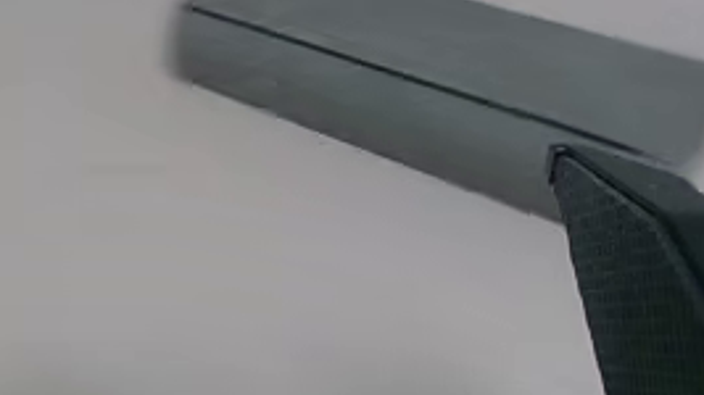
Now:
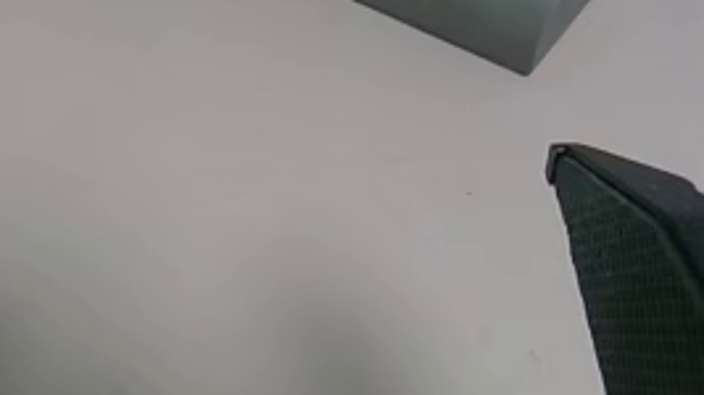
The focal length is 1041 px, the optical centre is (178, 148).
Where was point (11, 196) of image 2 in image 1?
out of view
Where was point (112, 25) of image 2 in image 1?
[195, 220]
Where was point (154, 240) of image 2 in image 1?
out of view
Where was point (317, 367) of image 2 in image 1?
out of view
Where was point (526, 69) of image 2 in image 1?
hidden
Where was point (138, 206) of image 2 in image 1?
out of view
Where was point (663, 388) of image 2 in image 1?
on the gripper
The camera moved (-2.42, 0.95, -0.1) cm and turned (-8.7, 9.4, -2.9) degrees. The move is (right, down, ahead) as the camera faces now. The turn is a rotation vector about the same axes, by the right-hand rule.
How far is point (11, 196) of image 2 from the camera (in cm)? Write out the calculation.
In image 1: out of view, so can't triangulate
Depth: about 24.2 cm
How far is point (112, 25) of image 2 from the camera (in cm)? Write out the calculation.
In image 1: (195, 220)
Lens distortion: small
With the camera's turn undone = (195, 220) rotated by (8.7, -9.4, 2.9) degrees = (23, 58)
Disparity in x = 23 - 112 = -89 px
Pixels from centre = 23 - 178 = -155 px
Depth = (focal length * move right - pixels from centre * move ahead) / disparity = (1041 * (-2.42) - (-155) * (-0.1)) / (-89) = (-2519.22 - 15.5) / (-89) = -2534.72 / (-89) = 28.5 cm
